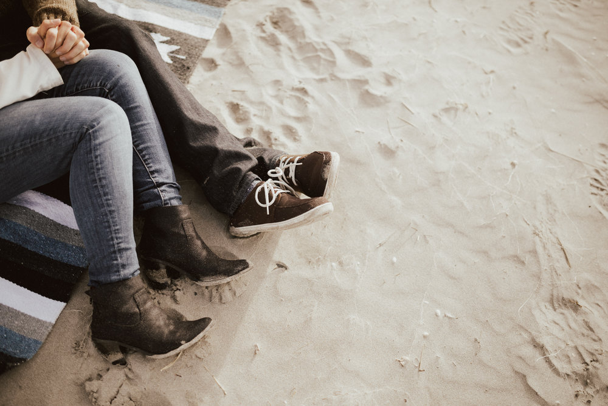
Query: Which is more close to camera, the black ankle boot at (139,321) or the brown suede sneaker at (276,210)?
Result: black ankle boot
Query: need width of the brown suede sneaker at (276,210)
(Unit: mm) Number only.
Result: 114
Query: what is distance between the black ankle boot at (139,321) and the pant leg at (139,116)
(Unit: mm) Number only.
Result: 418
